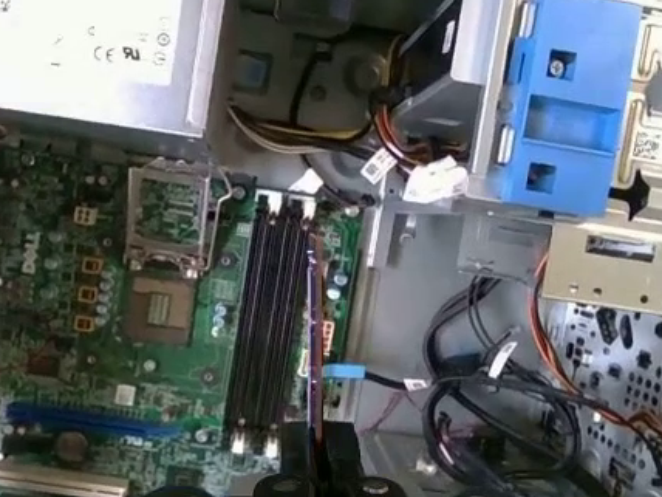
the camera and the spot at (661,291) more than 20 inches apart?
Answer: no
what is distance of the spot at (99,163) to the camera
Use inches. Digits only.
Answer: 14.4
What distance is the spot at (235,143) from the camera at, in inches? Digits only.
Answer: 15.2
What's the camera depth reading for the spot at (600,429), in inches? Digits only.
Answer: 14.6
Guess how far the spot at (115,155) is from the lens. Use inches. Digits only.
Answer: 14.7
Estimate the real-world distance between the spot at (600,429) and the spot at (235,143). Use inches. Digits only.
Answer: 10.9
